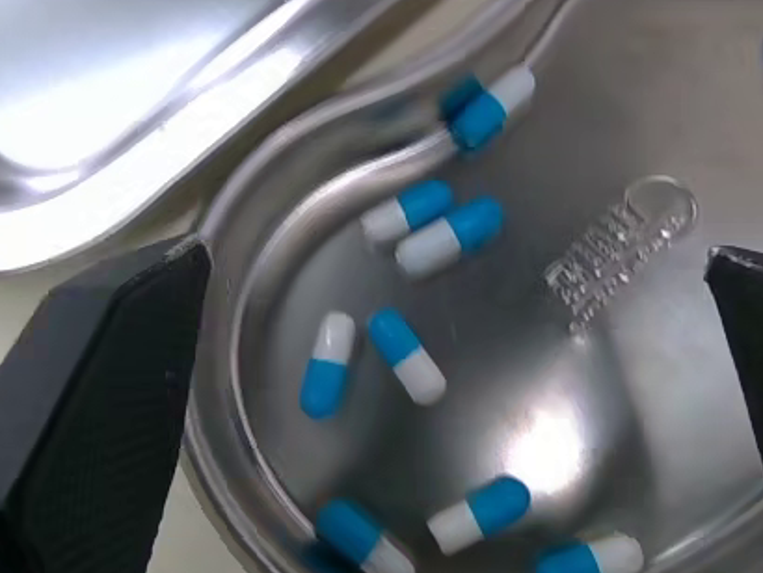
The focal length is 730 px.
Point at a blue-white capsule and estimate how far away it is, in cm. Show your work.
Location: (499, 503)
Opposite edges: (436, 541), (528, 488)
Apparent size = sqrt((528 - 436)**2 + (541 - 488)**2) = 106 px
Physical size ~ 2.0 cm
Depth = focal length * physical size / apparent size = 730 * 2.0 / 106 = 13.8 cm
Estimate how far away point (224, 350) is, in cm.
14.2
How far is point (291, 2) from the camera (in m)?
0.18
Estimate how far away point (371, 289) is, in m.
0.15
